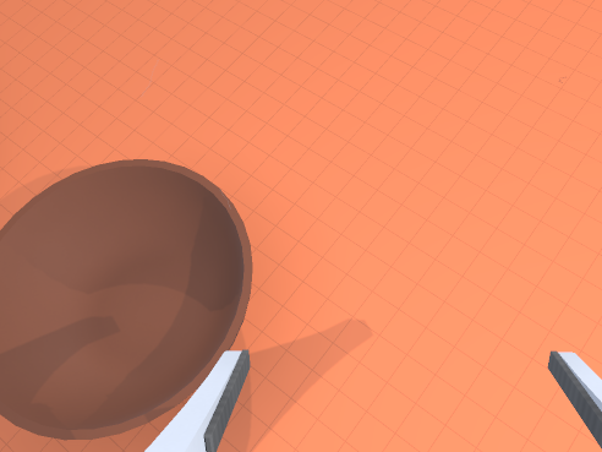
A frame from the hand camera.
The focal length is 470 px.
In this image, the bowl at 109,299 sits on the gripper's left.
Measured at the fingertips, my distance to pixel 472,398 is 0.06 metres.
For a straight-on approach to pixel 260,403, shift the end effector 0.05 metres to the left and 0.04 metres down.
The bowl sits 0.19 metres from the camera.
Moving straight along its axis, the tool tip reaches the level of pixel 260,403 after 0.04 metres.
